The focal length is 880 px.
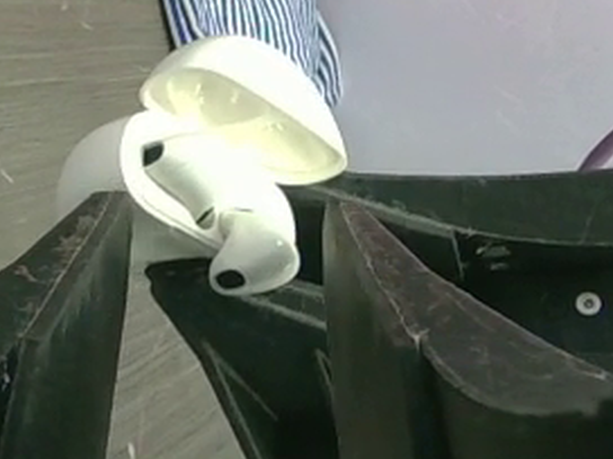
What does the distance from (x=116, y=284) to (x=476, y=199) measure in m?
0.10

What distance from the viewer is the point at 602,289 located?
22.4cm

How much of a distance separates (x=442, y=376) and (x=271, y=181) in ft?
0.30

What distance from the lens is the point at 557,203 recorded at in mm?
218

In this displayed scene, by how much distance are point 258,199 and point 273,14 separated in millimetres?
532

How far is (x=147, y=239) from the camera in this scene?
0.513ft

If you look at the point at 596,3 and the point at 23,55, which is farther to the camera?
the point at 596,3

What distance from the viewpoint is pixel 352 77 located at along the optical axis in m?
0.80

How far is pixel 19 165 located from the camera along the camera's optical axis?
1.360ft

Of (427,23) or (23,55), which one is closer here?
(23,55)

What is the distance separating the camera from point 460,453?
74 millimetres

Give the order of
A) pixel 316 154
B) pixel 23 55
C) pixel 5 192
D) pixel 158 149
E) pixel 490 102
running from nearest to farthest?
pixel 158 149 → pixel 316 154 → pixel 5 192 → pixel 23 55 → pixel 490 102

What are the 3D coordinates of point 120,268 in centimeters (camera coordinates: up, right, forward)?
(-0.6, -3.2, 15.0)

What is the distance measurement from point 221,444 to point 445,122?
0.39 metres

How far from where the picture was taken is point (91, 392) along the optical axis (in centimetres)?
12.7

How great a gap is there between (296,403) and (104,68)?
335 mm

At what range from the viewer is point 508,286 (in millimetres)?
228

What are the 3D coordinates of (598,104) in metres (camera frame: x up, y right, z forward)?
(0.101, 0.232, 0.717)

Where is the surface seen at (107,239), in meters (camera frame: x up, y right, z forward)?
(-0.001, -0.030, 0.132)

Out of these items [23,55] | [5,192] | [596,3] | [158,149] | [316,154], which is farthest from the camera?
[596,3]

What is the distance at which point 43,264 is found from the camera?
0.357ft

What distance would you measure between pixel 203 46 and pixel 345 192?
0.06 m
